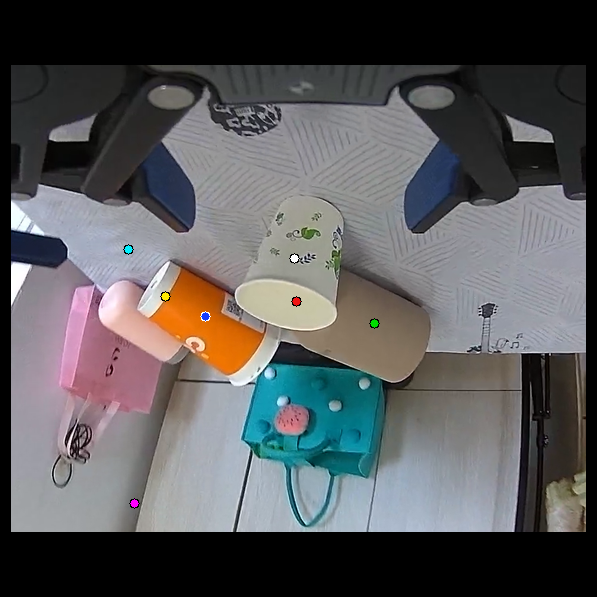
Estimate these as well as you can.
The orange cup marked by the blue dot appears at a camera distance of 42.4 centimeters.
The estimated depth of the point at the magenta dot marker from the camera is 120.9 centimeters.
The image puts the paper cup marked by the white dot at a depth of 28.5 centimeters.
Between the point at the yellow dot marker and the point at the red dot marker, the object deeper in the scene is the point at the yellow dot marker.
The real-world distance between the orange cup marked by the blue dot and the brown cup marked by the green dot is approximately 16.5 centimeters.
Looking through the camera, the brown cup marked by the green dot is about 36.0 centimeters away.
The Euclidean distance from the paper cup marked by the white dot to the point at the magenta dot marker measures 124.2 centimeters.
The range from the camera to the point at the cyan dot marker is 43.5 centimeters.
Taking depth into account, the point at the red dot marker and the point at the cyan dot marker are 22.1 centimeters apart.
